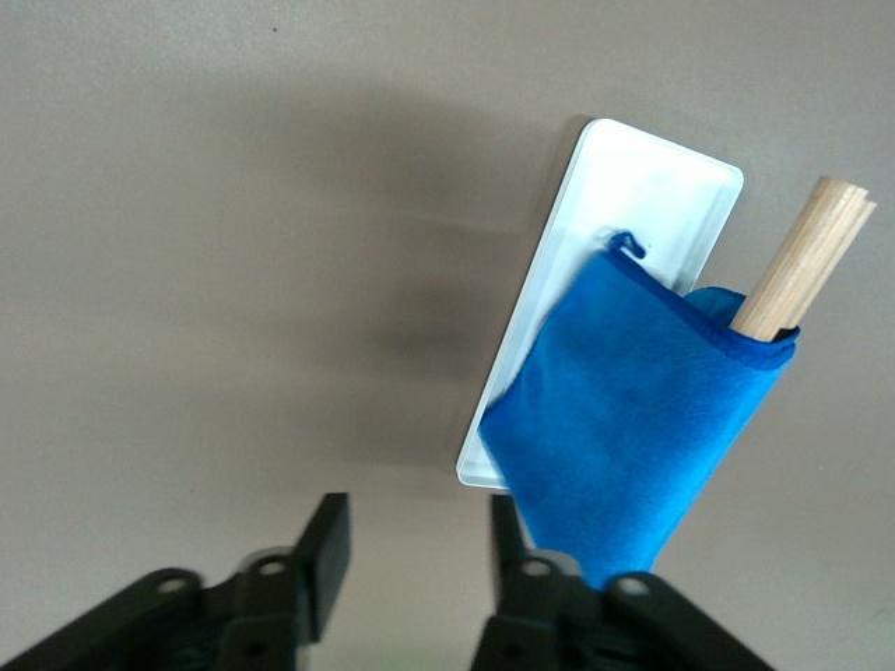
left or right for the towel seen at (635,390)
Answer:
right
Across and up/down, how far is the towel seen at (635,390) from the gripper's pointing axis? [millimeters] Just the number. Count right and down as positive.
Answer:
(93, -33)
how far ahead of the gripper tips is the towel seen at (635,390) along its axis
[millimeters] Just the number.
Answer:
83
